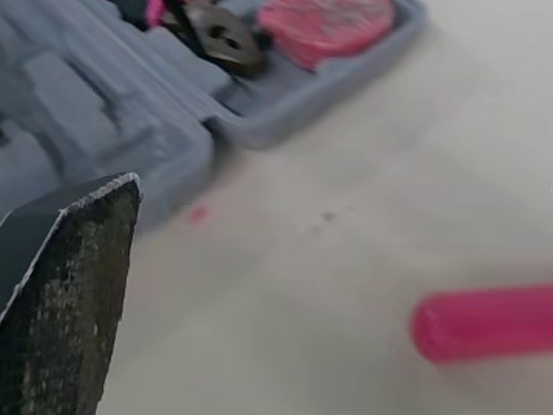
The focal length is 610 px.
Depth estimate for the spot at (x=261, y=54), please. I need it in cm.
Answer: The camera is 25.8 cm from the spot at (x=261, y=54).
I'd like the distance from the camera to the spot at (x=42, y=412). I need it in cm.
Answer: Looks like 6.7 cm.
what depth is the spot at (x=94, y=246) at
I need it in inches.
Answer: I'd estimate 3.3 in.
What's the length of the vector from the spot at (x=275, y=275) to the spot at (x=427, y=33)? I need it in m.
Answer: About 0.155 m, straight-line.
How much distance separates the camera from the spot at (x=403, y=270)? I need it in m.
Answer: Roughly 0.214 m from the viewpoint.
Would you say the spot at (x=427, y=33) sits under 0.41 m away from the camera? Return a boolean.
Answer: true
